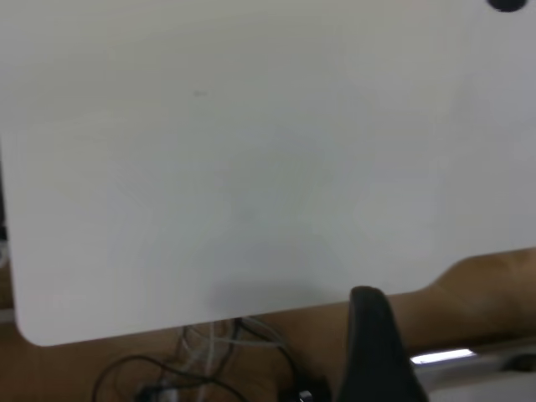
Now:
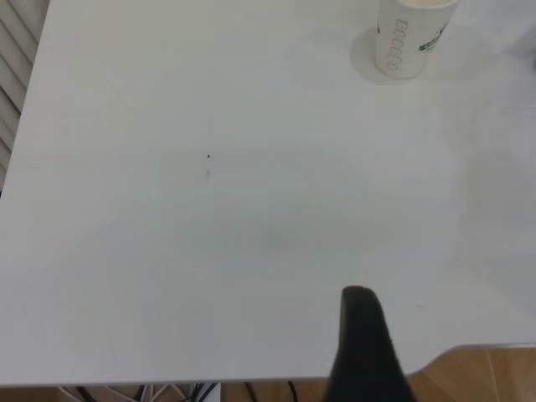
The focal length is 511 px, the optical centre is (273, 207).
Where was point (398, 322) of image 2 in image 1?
[403, 244]
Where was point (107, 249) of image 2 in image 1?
[120, 209]
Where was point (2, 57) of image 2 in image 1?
out of view
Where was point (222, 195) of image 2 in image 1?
[219, 137]
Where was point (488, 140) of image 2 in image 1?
[490, 33]
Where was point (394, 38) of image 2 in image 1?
out of view
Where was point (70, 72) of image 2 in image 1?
[30, 13]
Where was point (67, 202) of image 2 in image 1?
[68, 165]
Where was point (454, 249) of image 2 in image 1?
[455, 163]
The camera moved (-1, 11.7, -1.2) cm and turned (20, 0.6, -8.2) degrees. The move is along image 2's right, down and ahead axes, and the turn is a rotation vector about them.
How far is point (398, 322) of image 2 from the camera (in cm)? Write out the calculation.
Match in image 1: (403, 244)
Lens distortion: small
Corrected for the turn = (403, 244) rotated by (-20, -0.6, 8.2) degrees = (389, 456)
Parallax in y = 456 - 322 = 134 px
Pixels from centre = 456 - 207 = 249 px
Depth = (focal length * move down - pixels from centre * move ahead) / parallax = (511 * 11.7 - 249 * (-1.2)) / 134 = (5978.7 - (-298.8)) / 134 = 6277.5 / 134 = 46.8 cm
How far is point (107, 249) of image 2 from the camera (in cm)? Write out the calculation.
Match in image 1: (120, 209)
Lens distortion: small
Corrected for the turn = (120, 209) rotated by (-20, -0.6, 8.2) degrees = (93, 370)
Parallax in y = 370 - 249 = 121 px
Pixels from centre = 370 - 207 = 163 px
Depth = (focal length * move down - pixels from centre * move ahead) / parallax = (511 * 11.7 - 163 * (-1.2)) / 121 = (5978.7 - (-195.6)) / 121 = 6174.3 / 121 = 51.0 cm
